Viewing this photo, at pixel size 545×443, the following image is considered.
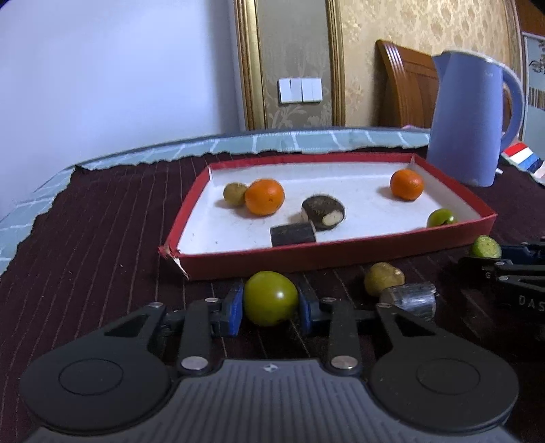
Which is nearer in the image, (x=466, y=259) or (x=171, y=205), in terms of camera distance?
(x=466, y=259)

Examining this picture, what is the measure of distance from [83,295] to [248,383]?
219 millimetres

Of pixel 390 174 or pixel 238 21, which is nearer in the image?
pixel 390 174

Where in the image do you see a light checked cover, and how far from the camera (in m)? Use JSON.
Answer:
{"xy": [238, 143], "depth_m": 0.556}

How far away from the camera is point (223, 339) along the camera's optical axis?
15.6 cm

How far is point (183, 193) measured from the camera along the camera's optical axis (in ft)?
1.139

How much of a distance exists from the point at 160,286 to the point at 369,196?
0.849 feet

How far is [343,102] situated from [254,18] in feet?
1.589

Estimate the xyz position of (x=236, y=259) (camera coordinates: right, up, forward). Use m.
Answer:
(-0.025, -0.024, 0.187)

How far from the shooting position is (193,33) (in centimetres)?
69.4

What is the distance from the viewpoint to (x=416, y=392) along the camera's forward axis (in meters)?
0.043

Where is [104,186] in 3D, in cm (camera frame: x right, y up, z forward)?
(-31.5, 7.6, 40.6)

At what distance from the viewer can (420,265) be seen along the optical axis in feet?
0.647

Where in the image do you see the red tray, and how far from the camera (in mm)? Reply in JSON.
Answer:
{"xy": [341, 250], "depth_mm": 190}

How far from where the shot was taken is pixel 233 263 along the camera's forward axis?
189 mm

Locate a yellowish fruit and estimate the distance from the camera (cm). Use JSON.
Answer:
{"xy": [234, 194], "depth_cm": 28.7}

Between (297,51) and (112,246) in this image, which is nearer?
(112,246)

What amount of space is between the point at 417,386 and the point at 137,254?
10.25 inches

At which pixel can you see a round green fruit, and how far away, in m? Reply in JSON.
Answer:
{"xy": [270, 297], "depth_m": 0.132}

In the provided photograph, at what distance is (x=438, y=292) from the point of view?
0.557ft

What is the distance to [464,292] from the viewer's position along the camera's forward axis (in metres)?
0.164
